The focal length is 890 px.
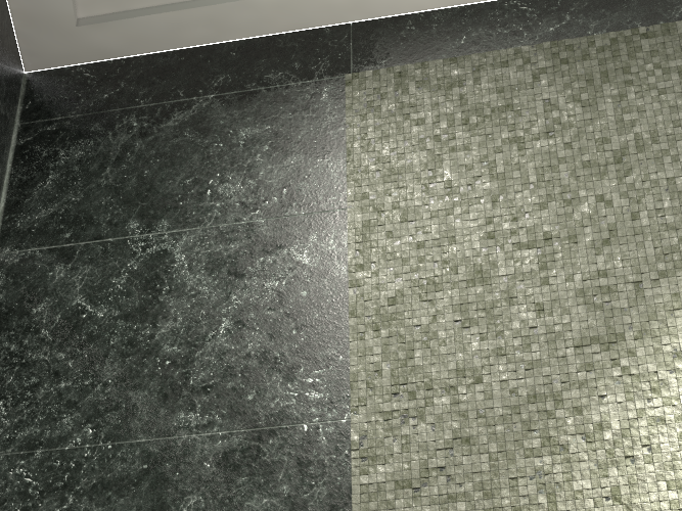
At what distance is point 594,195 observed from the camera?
2.20 meters

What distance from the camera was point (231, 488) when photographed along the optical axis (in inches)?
87.2

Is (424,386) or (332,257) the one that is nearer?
(424,386)

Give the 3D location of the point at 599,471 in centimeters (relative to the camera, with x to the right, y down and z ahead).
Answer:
(58, 49, 196)

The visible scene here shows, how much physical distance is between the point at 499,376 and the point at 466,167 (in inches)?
22.6

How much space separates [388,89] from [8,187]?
1.14 meters

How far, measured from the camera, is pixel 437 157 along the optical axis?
2380 mm

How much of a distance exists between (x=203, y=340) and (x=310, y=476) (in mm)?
465

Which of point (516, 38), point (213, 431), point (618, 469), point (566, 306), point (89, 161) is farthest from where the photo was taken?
point (89, 161)

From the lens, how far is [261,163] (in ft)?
8.34

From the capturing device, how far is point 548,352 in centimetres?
210

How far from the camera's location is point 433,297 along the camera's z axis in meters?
2.23

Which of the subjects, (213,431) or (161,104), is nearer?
(213,431)

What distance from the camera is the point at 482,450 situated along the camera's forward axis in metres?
2.06

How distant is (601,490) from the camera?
194cm

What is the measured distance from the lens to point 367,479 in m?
2.12

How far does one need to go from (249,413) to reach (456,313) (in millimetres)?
562

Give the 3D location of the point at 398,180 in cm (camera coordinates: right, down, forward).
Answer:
(15, -20, 239)

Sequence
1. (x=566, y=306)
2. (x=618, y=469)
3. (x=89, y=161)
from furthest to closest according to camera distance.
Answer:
(x=89, y=161)
(x=566, y=306)
(x=618, y=469)

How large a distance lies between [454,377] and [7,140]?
1.51m

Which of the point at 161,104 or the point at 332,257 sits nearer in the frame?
the point at 332,257

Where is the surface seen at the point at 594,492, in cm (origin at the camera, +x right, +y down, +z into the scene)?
(56, 53, 195)

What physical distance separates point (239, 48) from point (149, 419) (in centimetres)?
110
